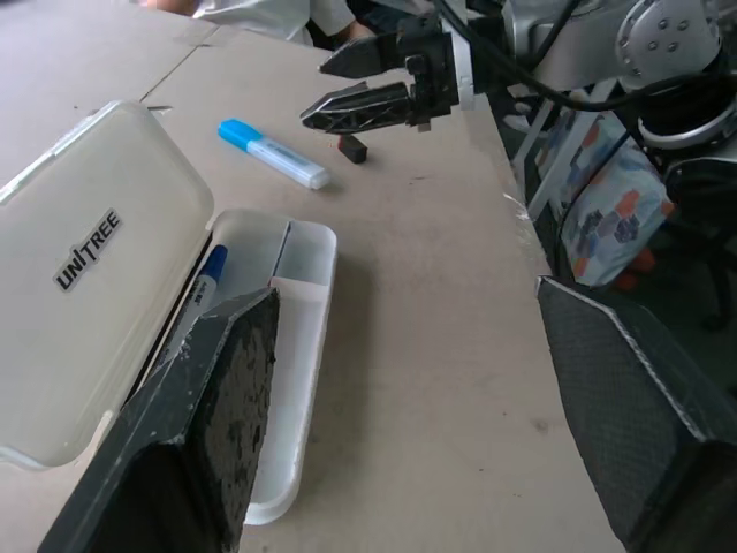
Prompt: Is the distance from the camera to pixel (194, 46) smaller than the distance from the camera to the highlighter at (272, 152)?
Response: Nope.

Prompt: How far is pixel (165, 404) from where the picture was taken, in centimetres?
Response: 6.1 centimetres.

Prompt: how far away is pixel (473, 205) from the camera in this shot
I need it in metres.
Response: 0.393 metres.

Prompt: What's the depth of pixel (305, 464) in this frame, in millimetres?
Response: 203 millimetres.

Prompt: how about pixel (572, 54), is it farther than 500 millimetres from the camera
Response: Nope.

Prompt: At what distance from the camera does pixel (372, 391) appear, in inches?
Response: 9.4 inches.

